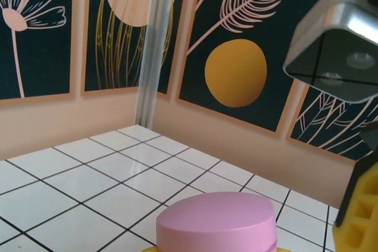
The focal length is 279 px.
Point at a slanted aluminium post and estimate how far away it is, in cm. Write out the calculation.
Pixel: (151, 60)
Edge pixels: (142, 59), (162, 63)
Apparent span = √((162 − 142)² + (63 − 59)²) = 20 px
Real span ≈ 5.7 cm
Depth = focal length × real span / apparent span = 279 × 5.7 / 20 = 79.5 cm
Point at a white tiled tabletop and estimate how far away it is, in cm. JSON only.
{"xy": [71, 229], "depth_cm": 41.0}
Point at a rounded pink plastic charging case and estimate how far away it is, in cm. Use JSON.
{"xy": [217, 243], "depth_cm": 7.5}
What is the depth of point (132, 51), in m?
0.760
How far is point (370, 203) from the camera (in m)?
0.118
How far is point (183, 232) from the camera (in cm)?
7.7
